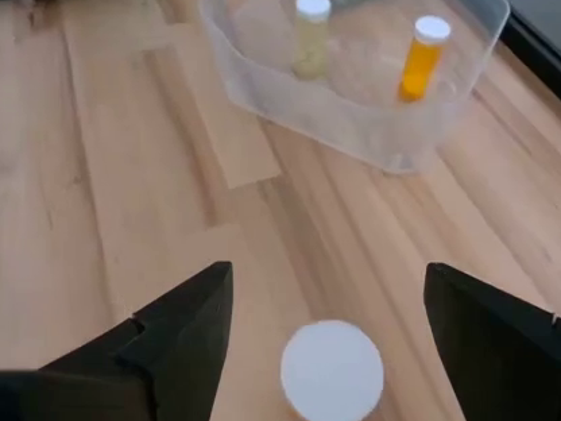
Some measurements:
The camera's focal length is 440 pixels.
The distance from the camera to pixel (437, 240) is 30 centimeters.
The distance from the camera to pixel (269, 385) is 25 centimeters.
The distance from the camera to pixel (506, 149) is 34 centimeters.
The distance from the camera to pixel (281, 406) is 24 centimeters.
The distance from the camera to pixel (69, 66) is 39 centimeters.
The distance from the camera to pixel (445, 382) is 25 centimeters.
